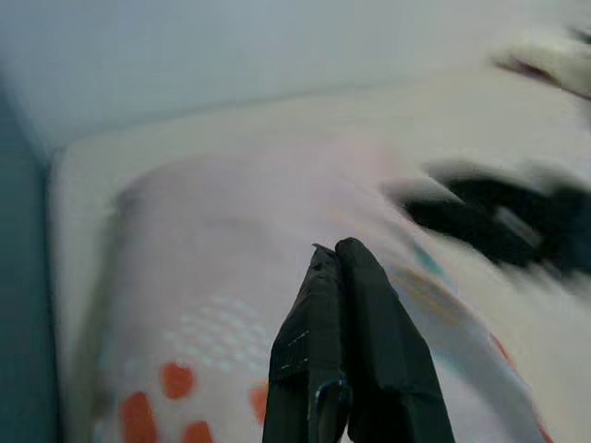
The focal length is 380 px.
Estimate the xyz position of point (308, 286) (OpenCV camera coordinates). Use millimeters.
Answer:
(2, 14, 84)

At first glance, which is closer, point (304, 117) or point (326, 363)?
point (326, 363)

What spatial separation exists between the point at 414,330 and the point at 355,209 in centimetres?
31.4

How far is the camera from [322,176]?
1.423 feet

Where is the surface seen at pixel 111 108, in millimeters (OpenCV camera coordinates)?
(-387, -236, 783)

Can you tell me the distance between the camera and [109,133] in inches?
31.50

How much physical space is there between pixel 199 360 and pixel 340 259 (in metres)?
0.189

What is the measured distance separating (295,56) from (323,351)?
34.14 inches

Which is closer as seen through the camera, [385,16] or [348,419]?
[348,419]

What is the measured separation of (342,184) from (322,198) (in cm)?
3.7

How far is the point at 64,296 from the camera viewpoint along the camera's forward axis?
51.2 cm

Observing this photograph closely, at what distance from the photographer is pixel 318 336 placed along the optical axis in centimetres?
6.6

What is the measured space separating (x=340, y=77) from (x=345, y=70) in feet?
0.070

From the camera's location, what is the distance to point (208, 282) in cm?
29.9

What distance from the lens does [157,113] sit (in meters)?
0.805

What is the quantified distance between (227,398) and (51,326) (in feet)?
1.284

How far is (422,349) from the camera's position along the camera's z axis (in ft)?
0.227

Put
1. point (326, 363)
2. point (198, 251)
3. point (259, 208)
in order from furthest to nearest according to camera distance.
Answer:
point (259, 208) → point (198, 251) → point (326, 363)

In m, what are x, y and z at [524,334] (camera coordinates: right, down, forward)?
(0.201, 0.100, 0.333)

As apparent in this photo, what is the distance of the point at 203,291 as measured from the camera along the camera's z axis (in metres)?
0.291

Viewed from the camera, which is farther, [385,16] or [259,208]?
[385,16]

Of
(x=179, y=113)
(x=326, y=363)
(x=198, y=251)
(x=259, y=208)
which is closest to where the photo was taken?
(x=326, y=363)

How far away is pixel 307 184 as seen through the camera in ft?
1.388
